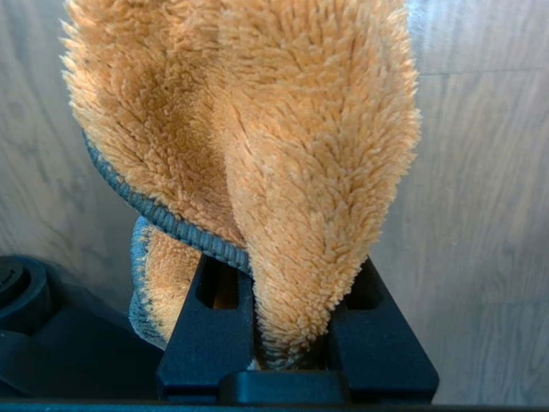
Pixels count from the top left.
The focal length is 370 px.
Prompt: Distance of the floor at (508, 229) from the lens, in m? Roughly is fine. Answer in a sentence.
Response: From where the picture was taken, the floor at (508, 229) is about 0.48m away.

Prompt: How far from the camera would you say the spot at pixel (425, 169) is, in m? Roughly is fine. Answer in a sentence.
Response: From the viewpoint of this photo, the spot at pixel (425, 169) is 0.44m away.

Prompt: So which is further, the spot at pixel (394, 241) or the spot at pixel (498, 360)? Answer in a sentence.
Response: Seen from the camera, of the spot at pixel (394, 241) and the spot at pixel (498, 360) the further one is the spot at pixel (498, 360).

